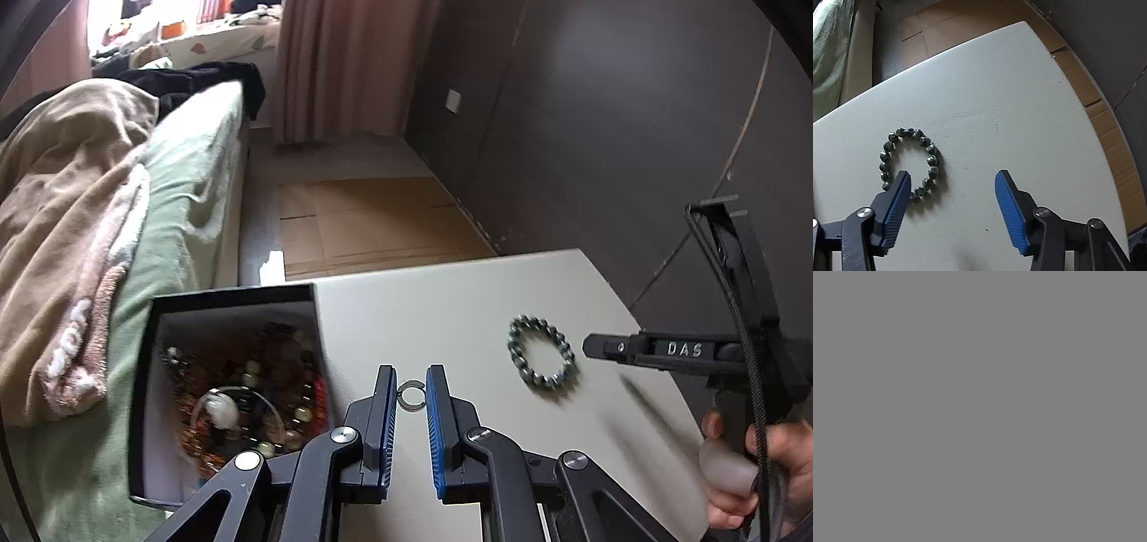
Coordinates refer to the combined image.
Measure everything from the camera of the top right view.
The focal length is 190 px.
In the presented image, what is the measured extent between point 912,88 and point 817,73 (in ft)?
1.454

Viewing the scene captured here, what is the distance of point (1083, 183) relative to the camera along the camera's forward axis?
125 mm

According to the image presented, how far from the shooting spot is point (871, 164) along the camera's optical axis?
17.1 cm

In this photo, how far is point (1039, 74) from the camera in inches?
6.28

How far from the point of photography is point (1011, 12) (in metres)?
0.797

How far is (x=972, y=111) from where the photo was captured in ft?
0.538

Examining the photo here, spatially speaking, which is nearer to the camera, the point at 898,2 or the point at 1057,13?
the point at 1057,13

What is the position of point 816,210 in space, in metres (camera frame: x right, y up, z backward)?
(-0.201, -0.101, -0.166)

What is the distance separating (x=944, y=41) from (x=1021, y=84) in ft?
2.617

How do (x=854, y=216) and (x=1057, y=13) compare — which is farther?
(x=1057, y=13)

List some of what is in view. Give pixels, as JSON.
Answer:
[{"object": "bracelet", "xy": [911, 162]}]

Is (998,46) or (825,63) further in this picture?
(825,63)

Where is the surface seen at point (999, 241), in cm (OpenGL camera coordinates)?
(1.7, -7.7, -12.7)

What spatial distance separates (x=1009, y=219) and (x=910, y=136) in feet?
0.389

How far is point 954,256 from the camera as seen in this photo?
0.425 feet

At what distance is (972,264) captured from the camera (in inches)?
4.89

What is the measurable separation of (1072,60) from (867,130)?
0.730 m

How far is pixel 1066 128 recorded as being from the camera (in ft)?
0.461
